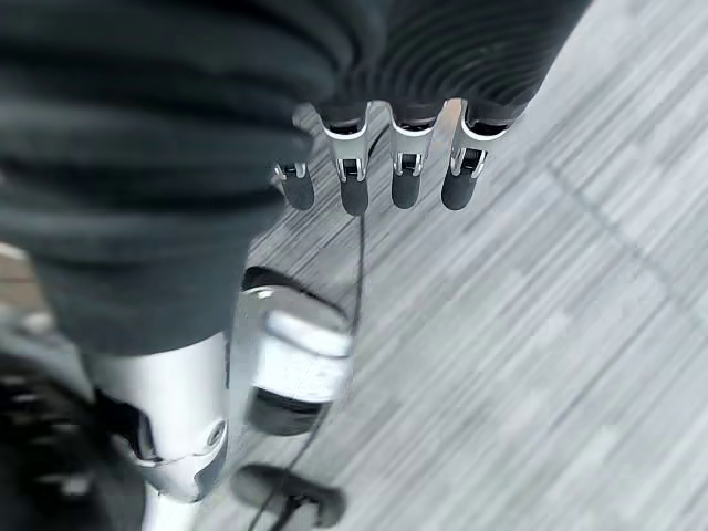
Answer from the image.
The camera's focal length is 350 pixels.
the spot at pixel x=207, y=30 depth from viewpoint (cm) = 4
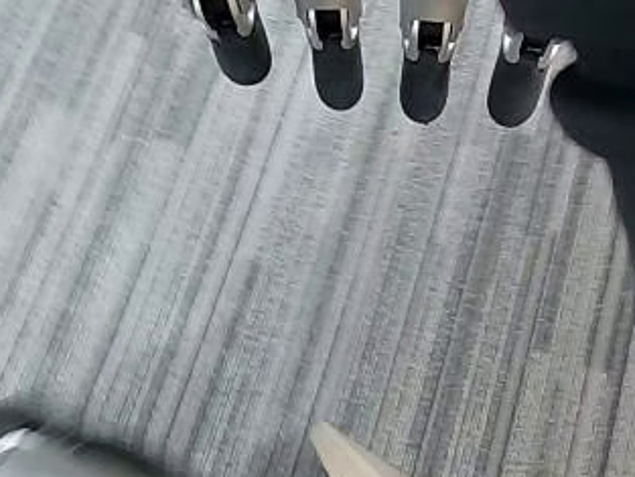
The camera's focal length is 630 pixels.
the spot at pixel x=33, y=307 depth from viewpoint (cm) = 58
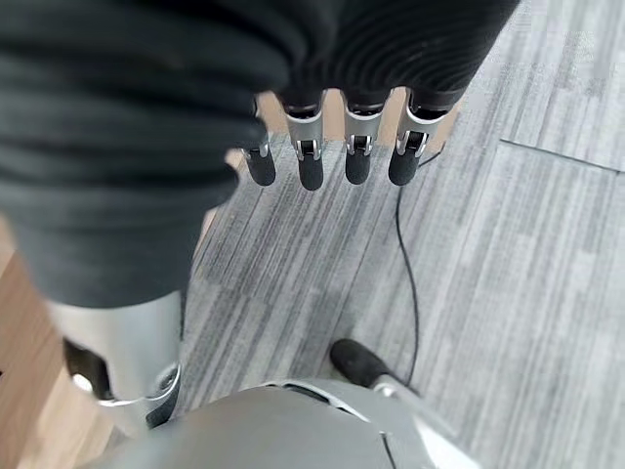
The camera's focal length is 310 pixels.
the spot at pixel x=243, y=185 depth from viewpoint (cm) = 69
